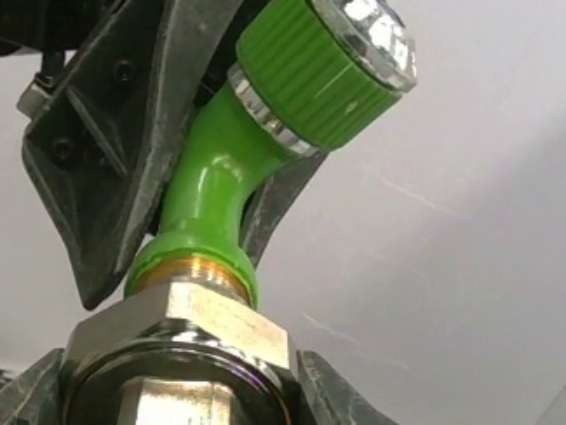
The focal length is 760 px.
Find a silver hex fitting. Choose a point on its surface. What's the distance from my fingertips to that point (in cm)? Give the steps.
Where the fingertips would meet: pixel (180, 367), depth: about 14.9 cm
Silver hex fitting: pixel (175, 366), depth: about 12.0 cm
Forward = object depth - fingertip depth = 12.0 - 14.9 = -2.9 cm
Right of the fingertips: about 0.1 cm
Down from the fingertips: about -0.4 cm
Total distance = sqrt(forward^2 + right^2 + down^2) = sqrt((-2.9)^2 + 0.1^2 + (-0.4)^2) = 2.9 cm
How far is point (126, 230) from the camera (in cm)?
17.5
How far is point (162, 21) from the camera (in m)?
0.196
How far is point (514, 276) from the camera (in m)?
0.875
